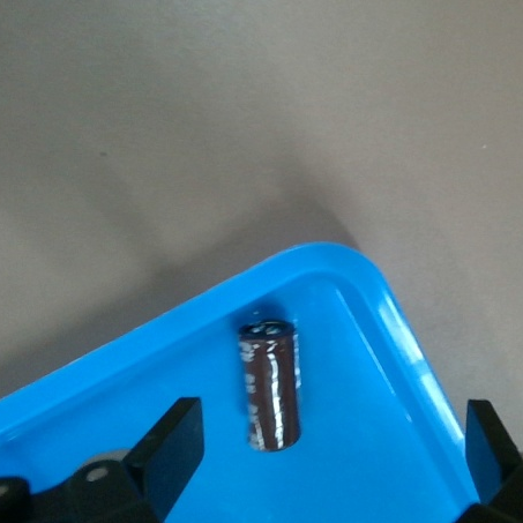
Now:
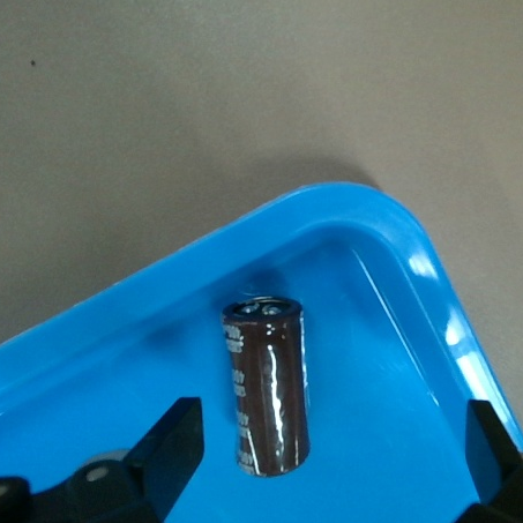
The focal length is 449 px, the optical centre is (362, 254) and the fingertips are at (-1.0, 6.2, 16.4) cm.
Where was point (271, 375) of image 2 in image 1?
[272, 378]
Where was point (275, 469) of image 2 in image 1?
[274, 446]
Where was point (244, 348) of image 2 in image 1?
[253, 358]
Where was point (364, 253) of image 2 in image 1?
[343, 291]
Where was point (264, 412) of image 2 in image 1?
[267, 405]
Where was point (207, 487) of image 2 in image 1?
[223, 461]
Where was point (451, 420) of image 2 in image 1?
[410, 414]
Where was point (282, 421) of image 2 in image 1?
[281, 411]
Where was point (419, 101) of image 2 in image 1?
[382, 175]
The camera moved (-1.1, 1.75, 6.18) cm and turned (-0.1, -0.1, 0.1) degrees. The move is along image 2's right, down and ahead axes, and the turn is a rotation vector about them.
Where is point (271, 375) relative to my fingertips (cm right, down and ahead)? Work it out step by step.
In image 1: (272, 378)
Lens distortion: small
With the camera's turn undone = (272, 378) rotated by (0.1, 0.1, -0.1) degrees = (273, 377)
Shift in x = 273 - 271 = 2 px, too small to triangulate
Depth ~ 15.6 cm
Right of the camera = (x - centre x) * depth / focal length = (271 - 362) * 15.6 / 449 = -3.2 cm
Down from the camera = (y - centre y) * depth / focal length = (375 - 254) * 15.6 / 449 = 4.2 cm
Offset = (right, down, depth) - fingertips = (-3.2, 4.2, 15.6) - (-1.0, 6.2, 16.4) = (-2.2, -2.0, -0.8) cm
Between the fingers? no
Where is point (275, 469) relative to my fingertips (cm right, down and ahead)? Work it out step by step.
In image 1: (274, 446)
Lens distortion: small
With the camera's turn undone = (274, 446) rotated by (0.1, 0.1, -0.1) degrees = (275, 445)
Shift in y = 445 - 469 = -24 px
Pixels from centre = 445 - 254 = 191 px
Depth = (focal length * move down - pixels from centre * move ahead) / shift = (449 * 1.75 - 191 * 6.18) / (-24) = (785.75 - 1180.38) / (-24) = -394.63 / (-24) = 16.4 cm
Right of the camera = (x - centre x) * depth / focal length = (275 - 362) * 16.4 / 449 = -3.2 cm
Down from the camera = (y - centre y) * depth / focal length = (469 - 254) * 16.4 / 449 = 7.9 cm
Offset = (right, down, depth) - fingertips = (-3.2, 7.9, 16.4) - (-1.0, 6.2, 16.4) = (-2.2, 1.7, 0.0) cm
Between the fingers? maybe
